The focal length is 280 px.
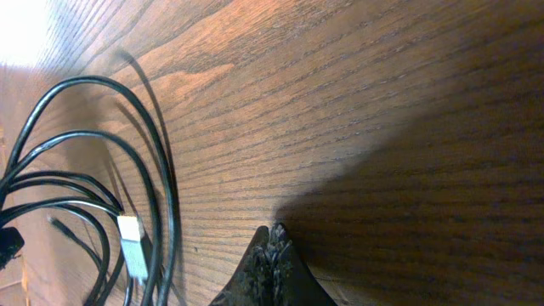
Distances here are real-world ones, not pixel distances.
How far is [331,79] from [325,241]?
0.047m

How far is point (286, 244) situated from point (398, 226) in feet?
0.099

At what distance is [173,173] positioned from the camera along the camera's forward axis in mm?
137

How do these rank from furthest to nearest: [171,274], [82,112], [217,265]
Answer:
[82,112]
[171,274]
[217,265]

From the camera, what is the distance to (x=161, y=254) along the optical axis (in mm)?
156

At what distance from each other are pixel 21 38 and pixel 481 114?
49.1cm

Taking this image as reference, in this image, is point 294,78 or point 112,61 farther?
point 112,61

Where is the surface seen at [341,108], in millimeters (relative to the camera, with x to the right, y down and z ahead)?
(19, -12, 74)

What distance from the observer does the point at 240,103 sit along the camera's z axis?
99 mm

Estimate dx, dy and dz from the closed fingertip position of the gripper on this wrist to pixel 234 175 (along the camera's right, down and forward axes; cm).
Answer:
(-1.3, -2.6, 1.1)

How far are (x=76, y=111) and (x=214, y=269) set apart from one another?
0.649ft

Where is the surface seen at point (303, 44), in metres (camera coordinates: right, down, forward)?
(0.010, -0.031, 0.079)

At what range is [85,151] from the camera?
22.9 centimetres

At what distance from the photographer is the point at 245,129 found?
9.9 centimetres

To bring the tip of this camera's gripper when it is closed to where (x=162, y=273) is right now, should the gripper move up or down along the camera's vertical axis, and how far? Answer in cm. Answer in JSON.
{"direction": "down", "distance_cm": 3.4}

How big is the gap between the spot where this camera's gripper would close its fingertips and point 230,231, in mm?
23

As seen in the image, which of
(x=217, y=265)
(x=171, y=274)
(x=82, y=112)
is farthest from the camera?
(x=82, y=112)

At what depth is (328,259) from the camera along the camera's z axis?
0.270 ft

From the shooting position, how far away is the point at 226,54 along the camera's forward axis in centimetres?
10.1

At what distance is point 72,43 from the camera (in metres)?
0.219

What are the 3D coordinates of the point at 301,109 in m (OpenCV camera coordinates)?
(0.009, -0.013, 0.082)

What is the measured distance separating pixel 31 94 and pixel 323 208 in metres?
0.442

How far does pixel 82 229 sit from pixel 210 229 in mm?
210

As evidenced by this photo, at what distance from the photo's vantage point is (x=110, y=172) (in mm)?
197

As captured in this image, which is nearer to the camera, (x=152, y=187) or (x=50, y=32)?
(x=152, y=187)

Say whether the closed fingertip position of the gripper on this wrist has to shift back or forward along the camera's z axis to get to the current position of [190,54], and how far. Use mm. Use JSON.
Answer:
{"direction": "forward", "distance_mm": 21}
